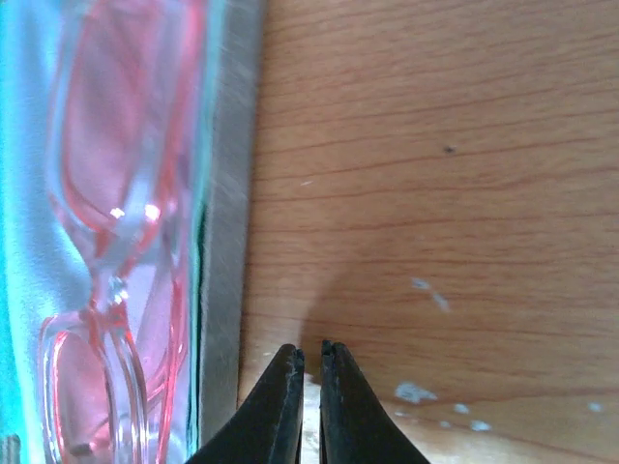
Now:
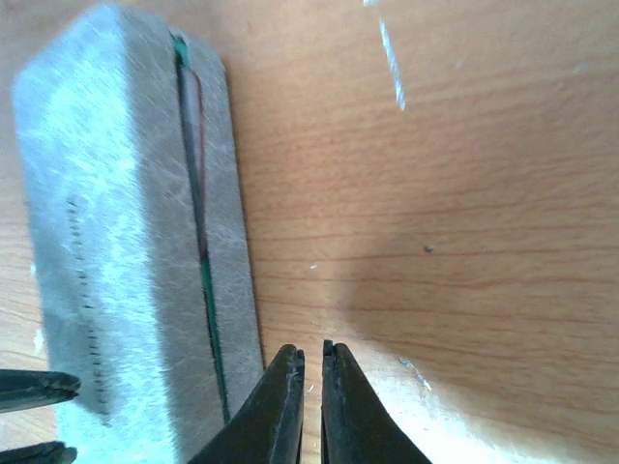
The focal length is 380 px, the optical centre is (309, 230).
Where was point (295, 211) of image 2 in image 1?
[283, 117]
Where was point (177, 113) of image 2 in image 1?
moved
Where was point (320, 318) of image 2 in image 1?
[317, 244]
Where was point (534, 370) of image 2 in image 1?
[565, 273]
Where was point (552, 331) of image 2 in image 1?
[587, 227]
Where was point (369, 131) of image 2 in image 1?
[379, 14]
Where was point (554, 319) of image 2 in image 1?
[589, 214]
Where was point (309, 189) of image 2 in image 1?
[301, 89]
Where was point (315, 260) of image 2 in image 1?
[311, 174]
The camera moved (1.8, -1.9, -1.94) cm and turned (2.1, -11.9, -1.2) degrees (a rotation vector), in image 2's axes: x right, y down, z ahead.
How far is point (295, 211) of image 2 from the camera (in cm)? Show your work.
Match in image 1: (283, 117)
Lens distortion: small
Without the rotation = (283, 117) rotated by (-2.1, 11.9, 1.2) degrees = (364, 132)
Disparity in y = 132 − 211 = -79 px
Pixels from centre = 132 − 230 = -98 px
Depth = (focal length × move down − pixels from centre × move ahead) / disparity = (380 × (-1.9) − (-98) × (-1.94)) / (-79) = (-722 − 190.12) / (-79) = -912.12 / (-79) = 11.5 cm
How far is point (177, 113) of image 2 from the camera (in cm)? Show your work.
Match in image 1: it moved, so can't triangulate
Depth by eye ≈ 10.0 cm
